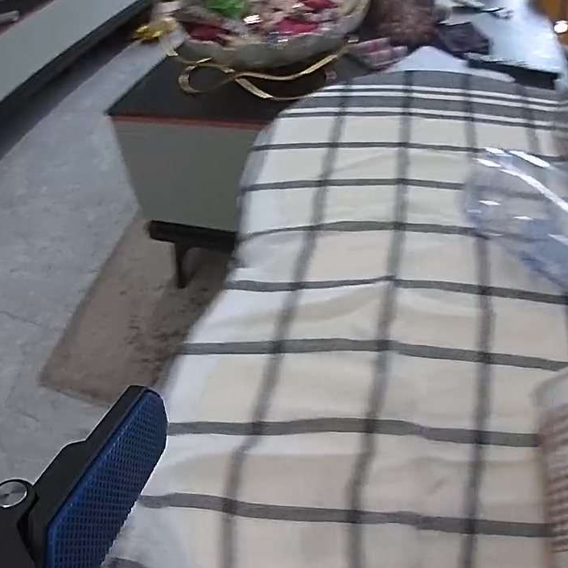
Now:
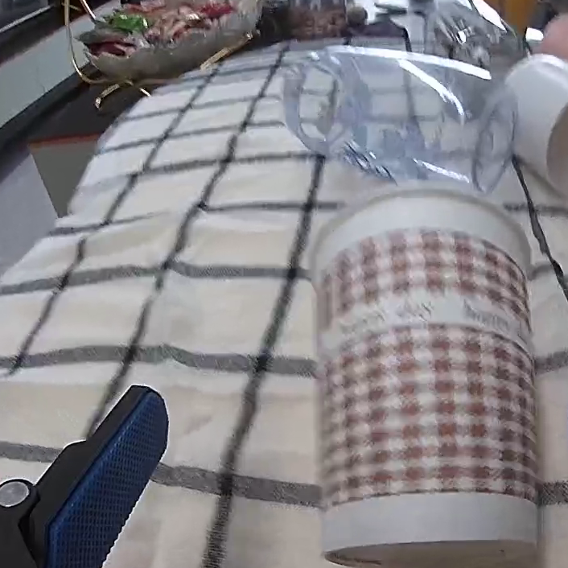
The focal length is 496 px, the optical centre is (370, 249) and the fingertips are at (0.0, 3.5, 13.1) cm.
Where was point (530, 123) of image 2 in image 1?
out of view
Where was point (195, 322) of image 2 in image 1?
[418, 399]
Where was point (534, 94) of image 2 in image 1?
out of view
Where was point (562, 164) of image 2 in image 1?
out of view
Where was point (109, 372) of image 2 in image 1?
[354, 443]
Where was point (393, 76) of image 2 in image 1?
[558, 194]
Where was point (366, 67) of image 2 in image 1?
[532, 176]
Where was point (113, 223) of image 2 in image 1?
[306, 285]
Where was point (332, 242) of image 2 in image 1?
[566, 385]
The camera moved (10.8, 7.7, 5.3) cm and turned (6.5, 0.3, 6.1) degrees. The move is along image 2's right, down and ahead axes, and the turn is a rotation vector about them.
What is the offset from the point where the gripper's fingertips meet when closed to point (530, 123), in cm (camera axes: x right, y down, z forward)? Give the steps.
Same point in image 1: out of view, so can't triangulate
Depth ≈ 23.9 cm
Right of the camera ≈ 8.2 cm
Down from the camera ≈ -6.5 cm
Offset = (right, down, depth) - fingertips = (8.2, -6.5, 23.9) - (0.0, 3.5, 13.1) = (8.2, -10.0, 10.8) cm
Is that point where the fingertips would close? no
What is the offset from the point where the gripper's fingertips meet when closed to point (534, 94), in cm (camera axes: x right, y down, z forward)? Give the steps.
Same point in image 1: out of view, so can't triangulate
Depth ≈ 24.1 cm
Right of the camera ≈ 8.6 cm
Down from the camera ≈ -8.1 cm
Offset = (right, down, depth) - fingertips = (8.6, -8.1, 24.1) - (0.0, 3.5, 13.1) = (8.6, -11.6, 11.0) cm
Is that point where the fingertips would close? no
